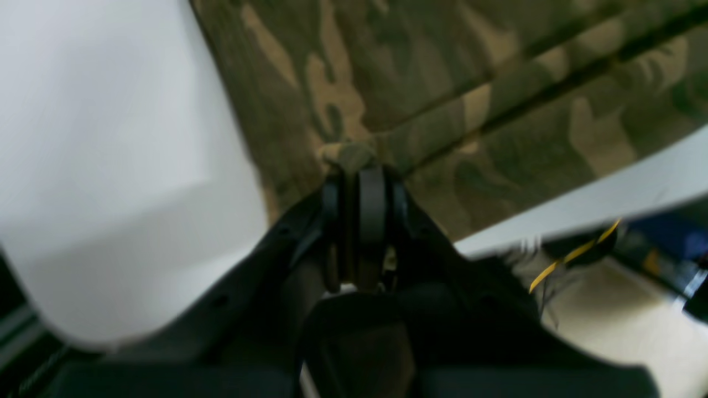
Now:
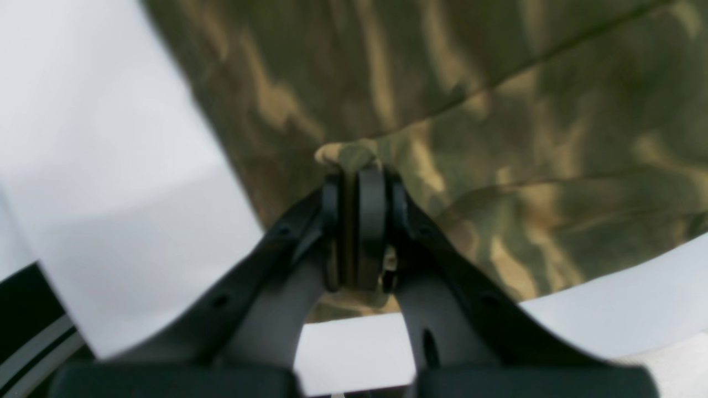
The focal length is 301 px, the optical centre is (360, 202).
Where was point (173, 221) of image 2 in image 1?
[94, 120]
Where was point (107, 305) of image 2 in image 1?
[29, 223]
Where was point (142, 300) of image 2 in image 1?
[66, 213]
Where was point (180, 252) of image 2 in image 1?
[102, 154]
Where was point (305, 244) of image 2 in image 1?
on the gripper
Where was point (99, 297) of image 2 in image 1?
[21, 213]
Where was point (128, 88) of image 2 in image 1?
out of view
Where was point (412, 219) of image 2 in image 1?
on the gripper
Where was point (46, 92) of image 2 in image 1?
out of view
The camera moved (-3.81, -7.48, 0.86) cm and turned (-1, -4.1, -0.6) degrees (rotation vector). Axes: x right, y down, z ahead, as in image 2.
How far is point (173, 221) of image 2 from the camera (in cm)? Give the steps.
Match in image 1: (94, 120)
Lens distortion: small
Without the rotation = (94, 120) rotated by (1, 4.1, 0.6) degrees = (130, 117)
Parallax in y = 117 - 221 = -104 px
Pixels from centre = 117 - 202 = -85 px
Depth = (focal length * move down - pixels from centre * move ahead) / parallax = (301 * (-7.48) - (-85) * 0.86) / (-104) = (-2251.48 - (-73.1)) / (-104) = -2178.38 / (-104) = 20.9 cm
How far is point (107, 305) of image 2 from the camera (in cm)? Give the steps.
Match in image 1: (29, 223)
Lens distortion: too large to triangulate
Depth by eye ≈ 24.3 cm
